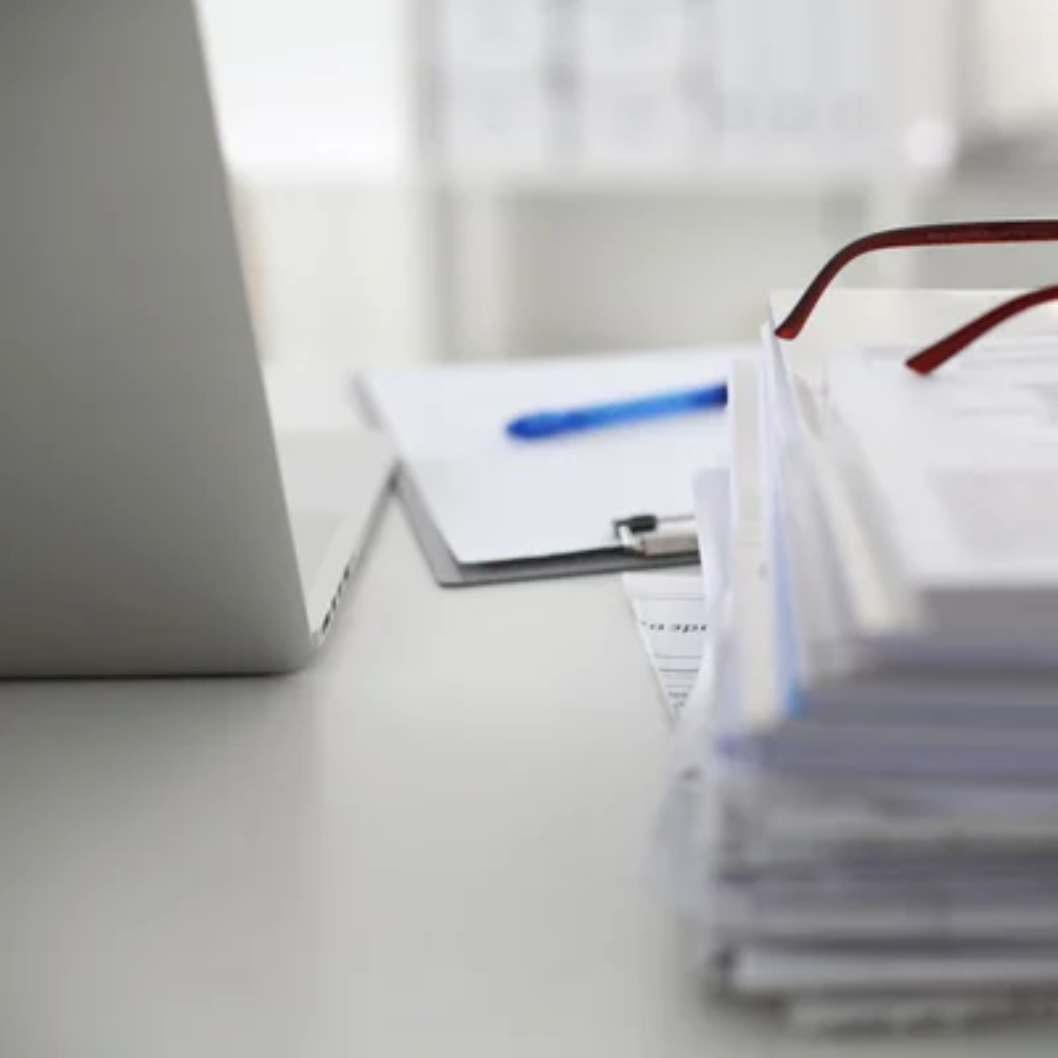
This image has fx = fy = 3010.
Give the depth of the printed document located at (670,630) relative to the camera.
Estimated at 1.038 metres.
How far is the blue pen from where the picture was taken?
Close to 1.293 metres.
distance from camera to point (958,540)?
About 0.776 metres.
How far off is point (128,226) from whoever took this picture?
That's 0.937 metres.
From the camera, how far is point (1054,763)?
About 0.771 metres.
